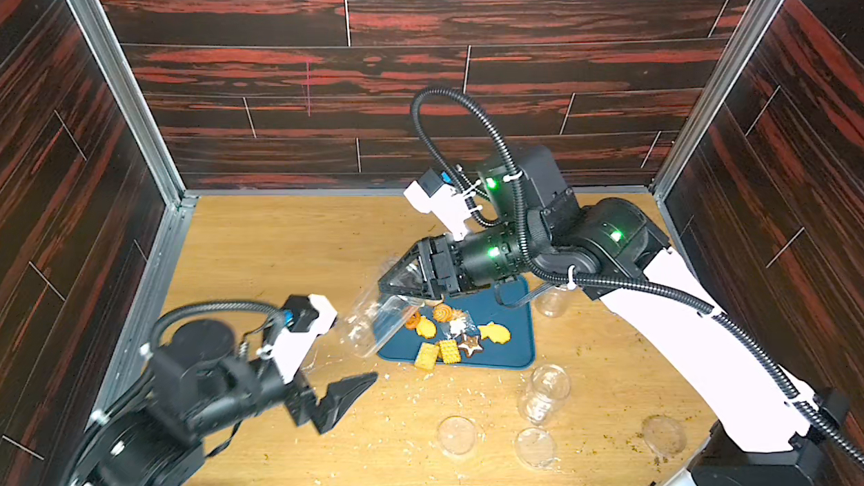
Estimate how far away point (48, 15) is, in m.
0.82
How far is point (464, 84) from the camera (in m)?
1.02
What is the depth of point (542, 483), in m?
0.82
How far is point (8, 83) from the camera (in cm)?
73.0
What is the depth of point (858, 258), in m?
0.72
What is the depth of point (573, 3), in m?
0.89
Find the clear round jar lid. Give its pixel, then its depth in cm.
(669, 441), 85.6 cm
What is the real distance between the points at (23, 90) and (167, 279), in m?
0.45
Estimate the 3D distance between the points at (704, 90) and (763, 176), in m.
0.23
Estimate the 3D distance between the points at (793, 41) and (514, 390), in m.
0.75
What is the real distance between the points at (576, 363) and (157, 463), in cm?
74.1
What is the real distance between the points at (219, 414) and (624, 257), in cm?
40.9
